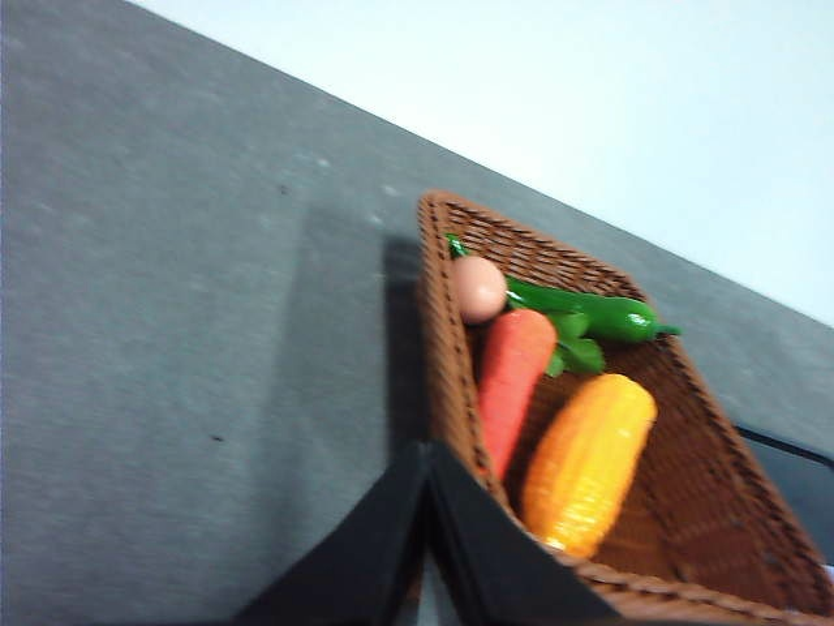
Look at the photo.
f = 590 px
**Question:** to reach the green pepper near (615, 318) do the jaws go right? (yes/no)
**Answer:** Yes.

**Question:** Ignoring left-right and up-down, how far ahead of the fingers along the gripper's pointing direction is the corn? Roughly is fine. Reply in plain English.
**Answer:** 117 mm from the fingertips.

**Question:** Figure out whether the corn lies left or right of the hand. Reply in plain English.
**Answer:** That's right.

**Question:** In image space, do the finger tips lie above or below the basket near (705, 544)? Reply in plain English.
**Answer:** The finger tips appear above the basket near (705, 544) in the image.

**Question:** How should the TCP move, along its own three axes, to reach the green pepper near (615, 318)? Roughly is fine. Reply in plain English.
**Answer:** The gripper should go 129 mm to the right, 75 mm down and 276 mm forward.

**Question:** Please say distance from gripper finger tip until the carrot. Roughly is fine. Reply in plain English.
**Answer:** 224 mm in a straight line.

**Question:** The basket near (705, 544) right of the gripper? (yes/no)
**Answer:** Yes.

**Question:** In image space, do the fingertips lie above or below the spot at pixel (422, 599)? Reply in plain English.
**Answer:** In the photo, the fingertips are above the spot at pixel (422, 599).

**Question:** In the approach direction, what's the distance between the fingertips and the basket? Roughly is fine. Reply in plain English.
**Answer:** About 143 mm.

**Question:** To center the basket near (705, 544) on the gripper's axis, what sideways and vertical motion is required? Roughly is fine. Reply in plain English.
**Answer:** Aligning the claw with the basket near (705, 544) in the gripper's own frame takes 144 mm to the right and 150 mm down.

